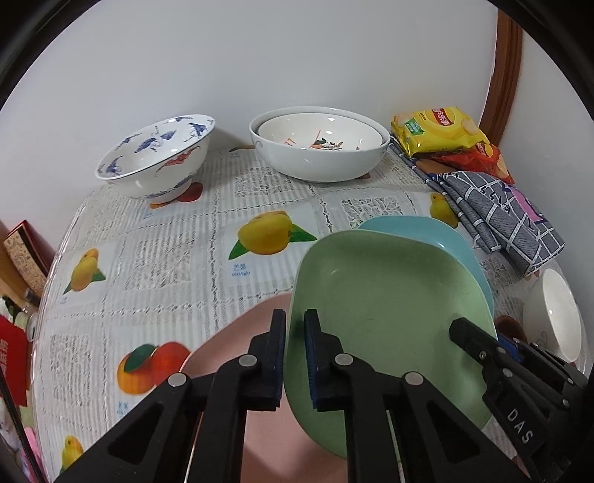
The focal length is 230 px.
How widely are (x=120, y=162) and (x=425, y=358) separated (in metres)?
0.427

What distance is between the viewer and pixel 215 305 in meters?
0.185

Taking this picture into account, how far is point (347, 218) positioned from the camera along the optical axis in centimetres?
24.6

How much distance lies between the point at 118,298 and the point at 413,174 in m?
0.445

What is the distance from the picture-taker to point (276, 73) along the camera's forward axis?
281mm

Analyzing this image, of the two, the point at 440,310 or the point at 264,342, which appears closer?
the point at 264,342

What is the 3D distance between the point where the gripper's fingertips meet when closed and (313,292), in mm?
26

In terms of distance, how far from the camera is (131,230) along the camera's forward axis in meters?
0.239

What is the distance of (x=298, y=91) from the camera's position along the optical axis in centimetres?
31.4

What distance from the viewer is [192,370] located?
5.11 inches

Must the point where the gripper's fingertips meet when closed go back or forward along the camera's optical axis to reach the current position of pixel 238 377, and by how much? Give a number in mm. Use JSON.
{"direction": "back", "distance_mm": 62}

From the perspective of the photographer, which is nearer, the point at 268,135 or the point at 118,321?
the point at 118,321

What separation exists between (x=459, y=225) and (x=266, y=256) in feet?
0.877

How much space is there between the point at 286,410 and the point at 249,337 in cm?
5.9

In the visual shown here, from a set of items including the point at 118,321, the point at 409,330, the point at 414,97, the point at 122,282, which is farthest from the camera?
the point at 414,97

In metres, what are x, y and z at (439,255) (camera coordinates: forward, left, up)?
(0.152, -0.112, 0.002)

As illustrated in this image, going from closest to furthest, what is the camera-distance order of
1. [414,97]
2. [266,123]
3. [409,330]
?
[409,330]
[266,123]
[414,97]

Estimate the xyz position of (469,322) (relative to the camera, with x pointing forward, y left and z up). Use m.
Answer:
(0.117, -0.120, -0.043)

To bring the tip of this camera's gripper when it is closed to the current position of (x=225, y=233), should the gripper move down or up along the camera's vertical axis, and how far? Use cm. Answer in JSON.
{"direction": "up", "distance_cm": 6.0}

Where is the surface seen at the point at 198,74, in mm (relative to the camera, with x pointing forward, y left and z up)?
(249, 150, 290)

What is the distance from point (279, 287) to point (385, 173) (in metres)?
0.252

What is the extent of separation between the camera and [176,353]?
0.158 metres

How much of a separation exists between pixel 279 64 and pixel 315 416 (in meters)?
0.430

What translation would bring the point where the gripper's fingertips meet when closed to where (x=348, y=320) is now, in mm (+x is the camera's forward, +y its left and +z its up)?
(14, -37, -6)

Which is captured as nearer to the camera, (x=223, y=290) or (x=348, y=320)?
(x=348, y=320)

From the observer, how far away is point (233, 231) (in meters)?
0.228

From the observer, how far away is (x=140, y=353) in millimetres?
153
